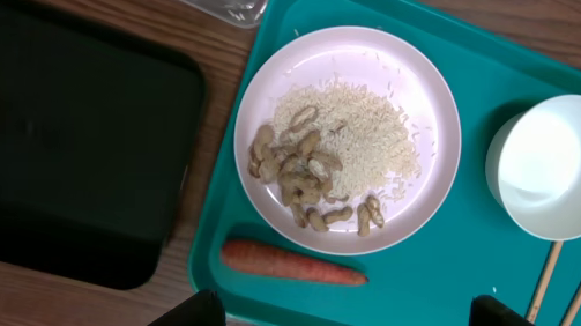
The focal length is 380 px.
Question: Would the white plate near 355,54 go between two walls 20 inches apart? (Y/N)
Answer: Y.

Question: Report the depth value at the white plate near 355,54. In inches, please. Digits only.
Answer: 12.1

